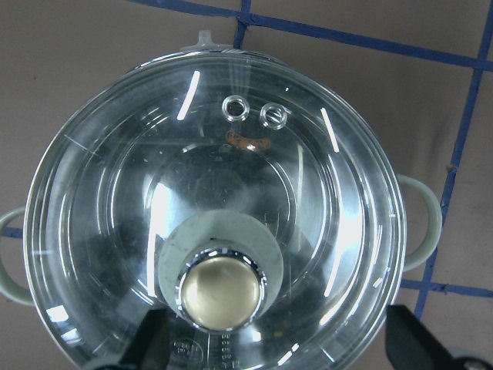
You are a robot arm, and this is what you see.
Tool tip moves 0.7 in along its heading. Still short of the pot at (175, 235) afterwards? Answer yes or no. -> yes
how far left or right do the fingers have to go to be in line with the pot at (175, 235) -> left by 50 mm
